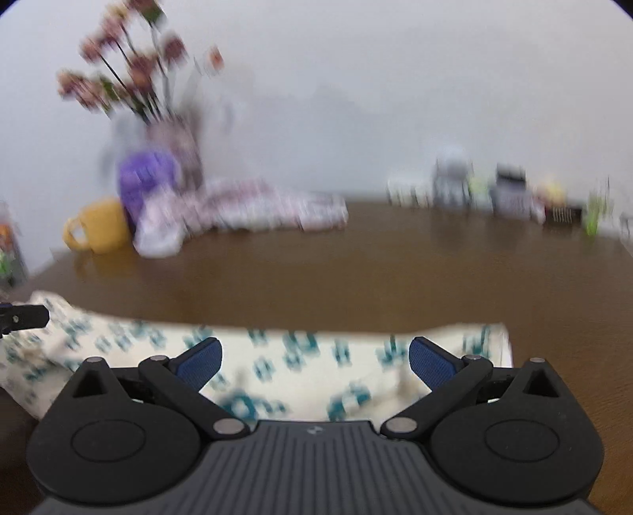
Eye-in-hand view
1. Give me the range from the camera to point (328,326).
262 mm.
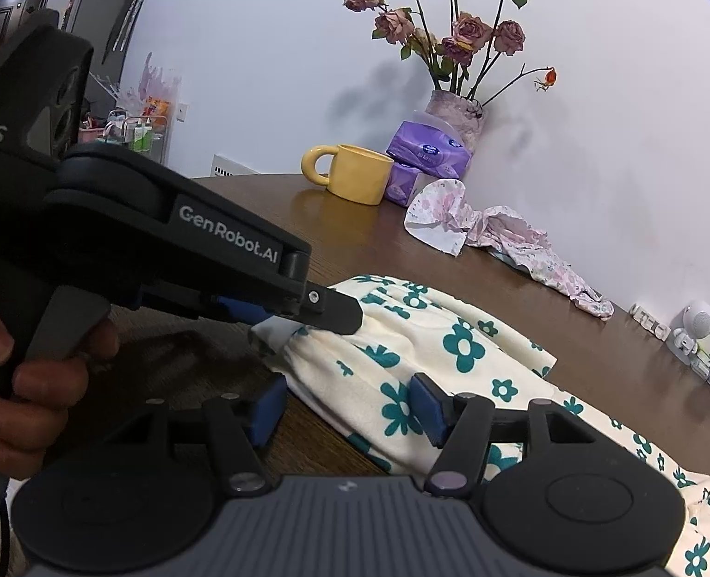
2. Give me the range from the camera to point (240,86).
1087 mm.
